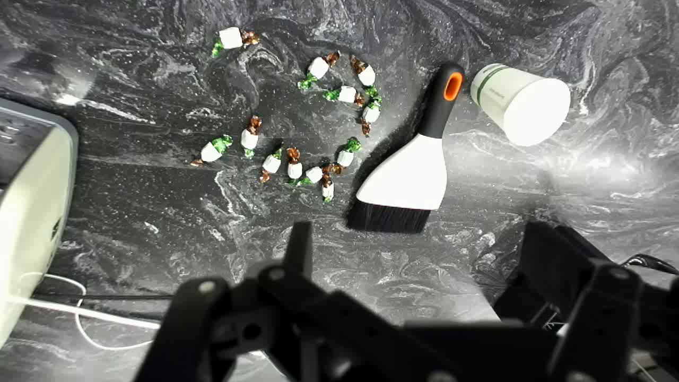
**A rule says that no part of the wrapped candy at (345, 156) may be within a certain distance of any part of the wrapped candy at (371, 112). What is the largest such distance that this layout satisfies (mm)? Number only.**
17

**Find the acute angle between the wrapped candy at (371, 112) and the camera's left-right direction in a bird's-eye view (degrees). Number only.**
73

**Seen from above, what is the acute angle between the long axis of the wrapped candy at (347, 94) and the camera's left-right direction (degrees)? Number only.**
16

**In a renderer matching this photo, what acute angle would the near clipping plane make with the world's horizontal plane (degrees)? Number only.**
38

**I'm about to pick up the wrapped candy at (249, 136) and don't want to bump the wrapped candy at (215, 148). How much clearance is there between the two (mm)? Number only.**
11

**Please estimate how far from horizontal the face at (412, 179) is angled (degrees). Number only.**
4

